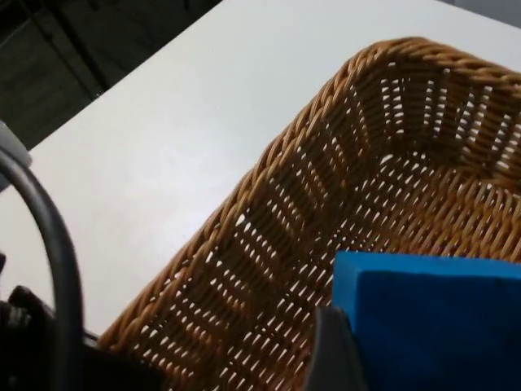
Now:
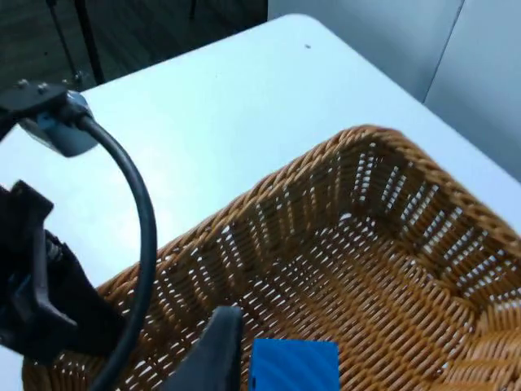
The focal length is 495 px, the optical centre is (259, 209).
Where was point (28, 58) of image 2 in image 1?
[45, 98]
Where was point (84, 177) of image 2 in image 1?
[105, 195]
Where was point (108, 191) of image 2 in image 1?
[133, 202]
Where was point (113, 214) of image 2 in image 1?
[144, 225]
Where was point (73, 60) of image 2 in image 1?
[87, 87]
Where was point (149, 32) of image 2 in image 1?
[150, 35]
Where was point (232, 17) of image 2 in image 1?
out of view
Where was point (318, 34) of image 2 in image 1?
out of view
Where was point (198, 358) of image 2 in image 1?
on the gripper
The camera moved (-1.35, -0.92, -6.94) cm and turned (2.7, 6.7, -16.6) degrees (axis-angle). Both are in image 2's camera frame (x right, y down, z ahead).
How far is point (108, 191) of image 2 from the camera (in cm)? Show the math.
Same point in image 1: (133, 202)
Lens distortion: small
Without the rotation = (133, 202) rotated by (-2.7, -6.7, 16.6) degrees = (74, 180)
Disparity in x = 74 - 108 = -34 px
Pixels from centre = 74 - 259 = -185 px
Depth = (focal length * move right - pixels from centre * move ahead) / disparity = (495 * (-1.35) - (-185) * (-6.94)) / (-34) = (-668.25 - 1283.9) / (-34) = -1952.15 / (-34) = 57.4 cm
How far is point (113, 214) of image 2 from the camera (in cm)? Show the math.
Same point in image 1: (144, 225)
Lens distortion: small
Without the rotation = (144, 225) rotated by (-2.7, -6.7, 16.6) degrees = (78, 206)
Disparity in x = 78 - 113 = -35 px
Pixels from centre = 78 - 259 = -181 px
Depth = (focal length * move right - pixels from centre * move ahead) / disparity = (495 * (-1.35) - (-181) * (-6.94)) / (-35) = (-668.25 - 1256.14) / (-35) = -1924.39 / (-35) = 55.0 cm
